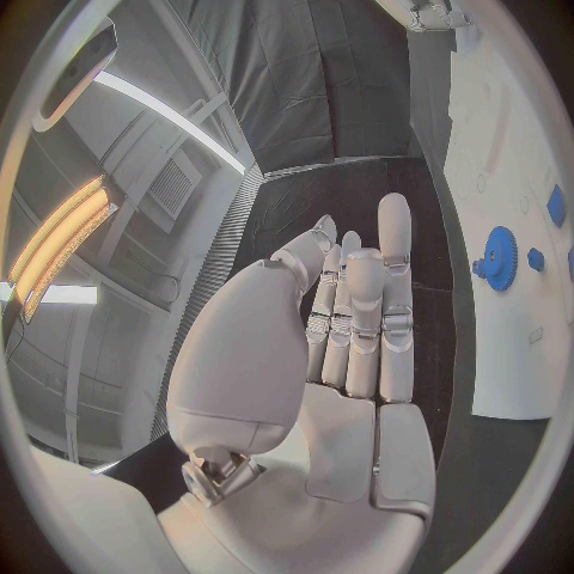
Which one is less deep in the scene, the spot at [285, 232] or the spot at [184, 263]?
The spot at [285, 232] is closer to the camera.
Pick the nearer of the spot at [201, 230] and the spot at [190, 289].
The spot at [190, 289] sits closer.
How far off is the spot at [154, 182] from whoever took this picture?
123 centimetres, roughly.
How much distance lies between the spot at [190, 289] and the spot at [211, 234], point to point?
About 50 centimetres, straight-line.
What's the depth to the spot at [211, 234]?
The depth is 152 centimetres.
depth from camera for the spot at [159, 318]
125 centimetres.
